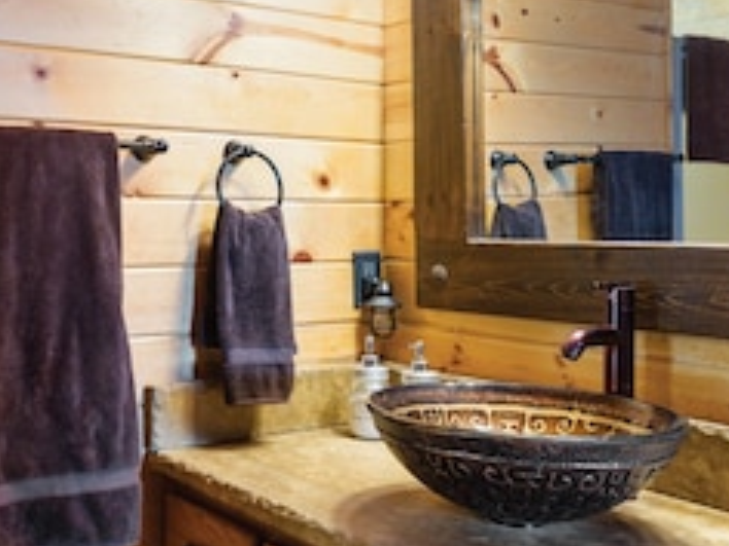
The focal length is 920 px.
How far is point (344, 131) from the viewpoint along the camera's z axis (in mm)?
1939

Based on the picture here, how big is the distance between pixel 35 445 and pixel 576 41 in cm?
117

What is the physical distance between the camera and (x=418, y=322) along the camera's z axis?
196 cm

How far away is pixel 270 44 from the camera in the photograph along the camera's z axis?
5.90 feet

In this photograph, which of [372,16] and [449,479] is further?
[372,16]

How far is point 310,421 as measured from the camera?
1.86 metres

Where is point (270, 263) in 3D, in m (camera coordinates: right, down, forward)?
(-0.18, -0.02, 1.72)

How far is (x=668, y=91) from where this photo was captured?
1595 mm

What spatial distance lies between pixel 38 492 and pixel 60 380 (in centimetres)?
18

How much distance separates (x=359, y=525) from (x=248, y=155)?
75cm

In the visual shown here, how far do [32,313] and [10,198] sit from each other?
0.19m

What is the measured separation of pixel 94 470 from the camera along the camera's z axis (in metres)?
1.48

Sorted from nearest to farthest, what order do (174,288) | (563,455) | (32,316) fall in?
(563,455) → (32,316) → (174,288)

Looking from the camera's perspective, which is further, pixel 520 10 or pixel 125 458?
pixel 520 10

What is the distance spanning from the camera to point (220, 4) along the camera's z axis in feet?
5.63

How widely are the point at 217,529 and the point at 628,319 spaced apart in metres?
0.75

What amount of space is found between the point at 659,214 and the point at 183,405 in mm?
867

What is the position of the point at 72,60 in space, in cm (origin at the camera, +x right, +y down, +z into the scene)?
(-51, -37, 152)

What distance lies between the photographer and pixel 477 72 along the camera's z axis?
6.02 ft

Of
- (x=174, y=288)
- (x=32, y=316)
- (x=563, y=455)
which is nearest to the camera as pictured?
(x=563, y=455)

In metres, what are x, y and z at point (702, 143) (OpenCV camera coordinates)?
(0.50, -0.20, 1.54)

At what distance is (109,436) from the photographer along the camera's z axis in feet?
4.92
